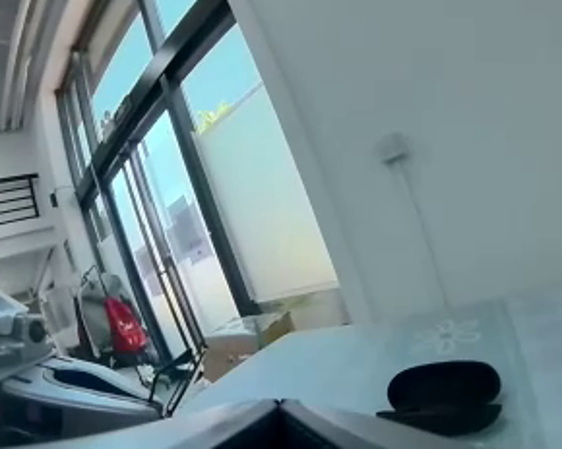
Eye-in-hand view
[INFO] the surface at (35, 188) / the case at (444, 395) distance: 560 cm
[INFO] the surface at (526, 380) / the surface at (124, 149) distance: 298 cm
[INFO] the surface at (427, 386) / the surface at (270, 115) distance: 151 cm
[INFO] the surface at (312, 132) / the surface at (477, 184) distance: 61 cm
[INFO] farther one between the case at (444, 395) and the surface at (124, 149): the surface at (124, 149)
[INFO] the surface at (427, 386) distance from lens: 37 cm
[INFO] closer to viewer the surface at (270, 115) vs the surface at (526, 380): the surface at (526, 380)
